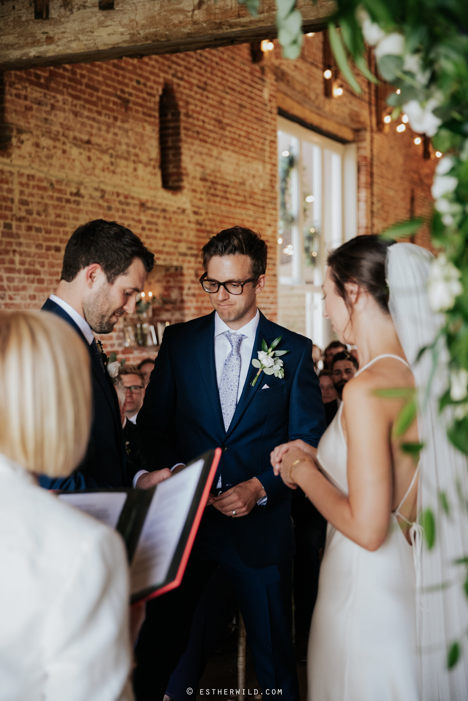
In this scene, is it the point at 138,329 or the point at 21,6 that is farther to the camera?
the point at 138,329

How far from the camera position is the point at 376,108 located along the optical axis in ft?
40.8

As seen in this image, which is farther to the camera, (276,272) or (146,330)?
(276,272)

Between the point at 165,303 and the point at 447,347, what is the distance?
6.77m

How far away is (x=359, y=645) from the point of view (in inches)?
71.0

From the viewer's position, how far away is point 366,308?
1835 millimetres

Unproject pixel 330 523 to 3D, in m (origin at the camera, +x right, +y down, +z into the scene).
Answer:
(0.27, 0.50, 1.85)

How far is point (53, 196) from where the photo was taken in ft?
19.2

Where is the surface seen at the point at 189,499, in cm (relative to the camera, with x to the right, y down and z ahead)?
(-10, 32, 140)

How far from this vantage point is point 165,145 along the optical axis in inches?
293

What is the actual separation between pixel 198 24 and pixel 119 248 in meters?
1.67

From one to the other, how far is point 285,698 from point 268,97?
8199mm

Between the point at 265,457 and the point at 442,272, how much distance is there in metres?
1.79

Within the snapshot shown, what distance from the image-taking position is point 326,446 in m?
1.91

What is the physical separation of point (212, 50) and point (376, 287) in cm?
704

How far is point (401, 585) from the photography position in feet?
5.98

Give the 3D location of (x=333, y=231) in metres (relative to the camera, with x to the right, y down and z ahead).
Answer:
(1.94, -2.33, 12.60)

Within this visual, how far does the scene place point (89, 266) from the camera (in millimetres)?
2225

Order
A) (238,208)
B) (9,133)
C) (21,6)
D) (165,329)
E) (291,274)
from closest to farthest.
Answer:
(165,329) → (21,6) → (9,133) → (238,208) → (291,274)

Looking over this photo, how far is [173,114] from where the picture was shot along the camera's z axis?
7.34m

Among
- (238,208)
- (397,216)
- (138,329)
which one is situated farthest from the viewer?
(397,216)

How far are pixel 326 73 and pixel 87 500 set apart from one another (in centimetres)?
909

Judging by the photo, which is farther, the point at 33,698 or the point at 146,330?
the point at 146,330
